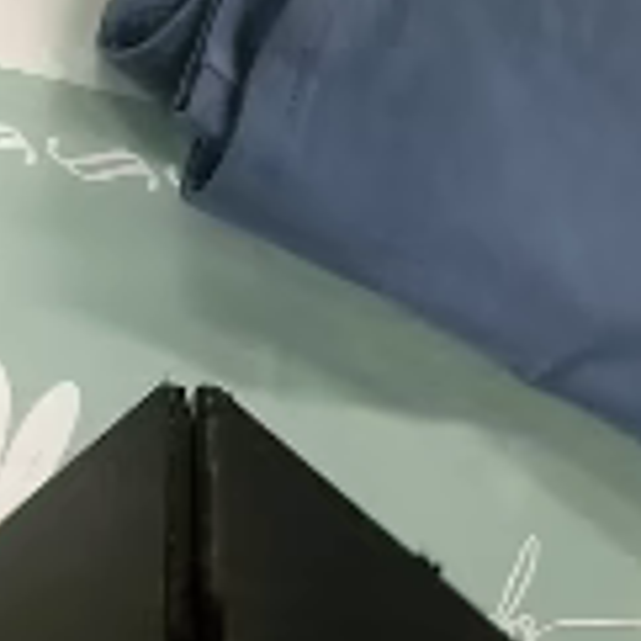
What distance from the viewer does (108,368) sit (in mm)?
326

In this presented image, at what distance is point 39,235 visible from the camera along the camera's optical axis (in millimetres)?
314

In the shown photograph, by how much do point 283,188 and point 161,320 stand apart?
48 millimetres

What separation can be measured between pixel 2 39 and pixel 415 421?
0.17 m

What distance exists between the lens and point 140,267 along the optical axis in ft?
1.08

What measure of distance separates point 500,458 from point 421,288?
7.5cm

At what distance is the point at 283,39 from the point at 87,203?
0.224ft

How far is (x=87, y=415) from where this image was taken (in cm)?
32.3

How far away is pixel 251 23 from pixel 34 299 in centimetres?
9.3

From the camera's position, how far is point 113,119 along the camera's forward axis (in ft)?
1.07

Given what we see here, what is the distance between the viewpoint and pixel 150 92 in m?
0.33

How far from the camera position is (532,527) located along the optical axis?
41.1 centimetres

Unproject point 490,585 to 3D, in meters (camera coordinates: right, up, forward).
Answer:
(0.051, -0.081, 0.401)

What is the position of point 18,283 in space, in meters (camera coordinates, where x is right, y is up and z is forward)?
(-0.075, 0.009, 0.312)

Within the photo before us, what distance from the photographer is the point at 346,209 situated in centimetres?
34.4

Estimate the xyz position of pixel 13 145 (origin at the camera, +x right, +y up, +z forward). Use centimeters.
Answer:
(-7.6, 4.3, 31.0)

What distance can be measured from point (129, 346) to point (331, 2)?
107mm

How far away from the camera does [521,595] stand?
409mm
